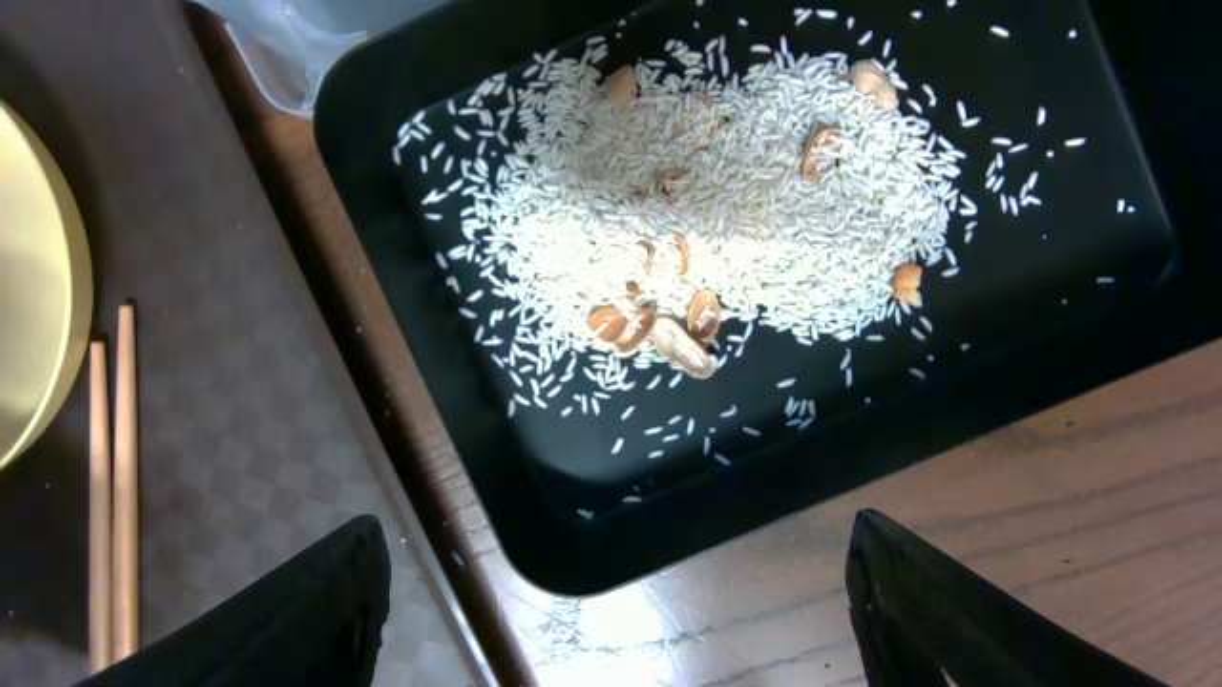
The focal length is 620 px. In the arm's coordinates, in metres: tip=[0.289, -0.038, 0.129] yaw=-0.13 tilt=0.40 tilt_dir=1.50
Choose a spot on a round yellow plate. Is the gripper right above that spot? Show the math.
Round yellow plate: pixel (44, 249)
Spot straight below the gripper: (615, 422)
Gap right in the image ≈ -0.212 m
Gap up in the image ≈ 0.062 m
Image right, in the arm's axes = (cos(yaw), sin(yaw)) = (cos(-0.13), sin(-0.13)) = (0.992, -0.130)
Image up, in the arm's axes = (-sin(yaw), cos(yaw)) = (0.130, 0.992)
Move = gap right × image right + gap up × image up = -0.212 × (0.992, -0.130) + 0.062 × (0.130, 0.992) = (-0.202, 0.089) m
Target = tip + move = (0.289, -0.038) + (-0.202, 0.089) = (0.087, 0.051) m
Length of the move = √((-0.202)² + 0.089²) = 0.221 m
Lined up (within 0.02 m)? 0.221 ≥ 0.02, so no
